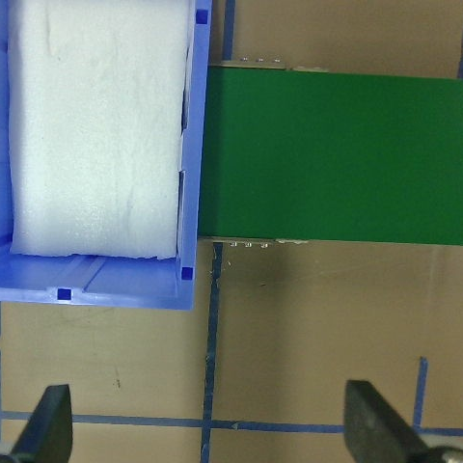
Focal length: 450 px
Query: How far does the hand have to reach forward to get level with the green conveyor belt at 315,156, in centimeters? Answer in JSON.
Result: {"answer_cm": 25.4}
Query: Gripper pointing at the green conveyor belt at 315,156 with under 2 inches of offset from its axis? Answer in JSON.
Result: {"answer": false}
